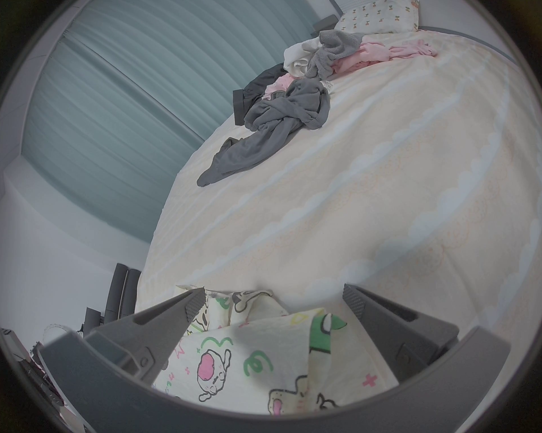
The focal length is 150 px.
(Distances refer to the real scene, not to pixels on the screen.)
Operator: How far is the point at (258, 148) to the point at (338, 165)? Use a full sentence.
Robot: A string stretched from the point at (258, 148) to the point at (338, 165) would measure 145 mm.
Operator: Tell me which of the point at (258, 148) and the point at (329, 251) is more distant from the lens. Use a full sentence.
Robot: When the point at (258, 148) and the point at (329, 251) are compared by camera distance, the farther is the point at (258, 148).
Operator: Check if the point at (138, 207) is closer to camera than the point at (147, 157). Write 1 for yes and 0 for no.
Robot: 0
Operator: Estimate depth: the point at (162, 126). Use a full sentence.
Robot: Seen from the camera, the point at (162, 126) lies at a depth of 993 mm.
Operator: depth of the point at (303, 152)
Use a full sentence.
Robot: The camera sees the point at (303, 152) at a depth of 186 mm.
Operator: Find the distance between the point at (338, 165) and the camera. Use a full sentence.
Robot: In camera coordinates, the point at (338, 165) has a depth of 139 mm.
